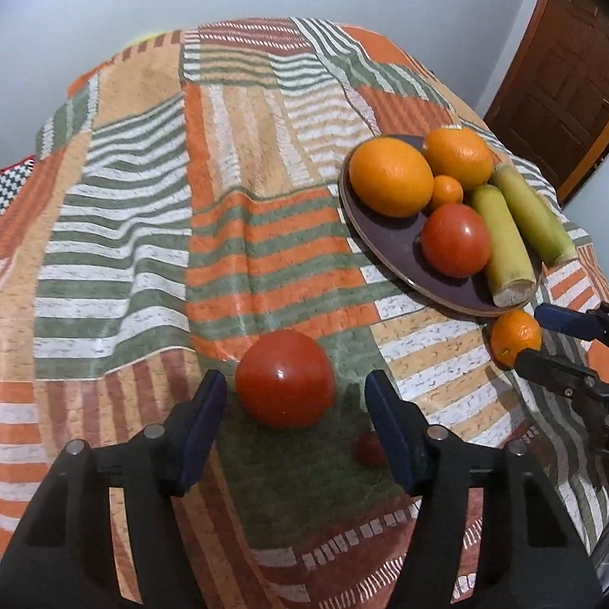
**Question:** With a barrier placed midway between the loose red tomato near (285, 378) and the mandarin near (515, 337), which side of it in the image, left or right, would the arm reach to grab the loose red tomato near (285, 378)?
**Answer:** left

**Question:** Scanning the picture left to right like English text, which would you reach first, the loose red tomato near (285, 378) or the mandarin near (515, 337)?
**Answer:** the loose red tomato

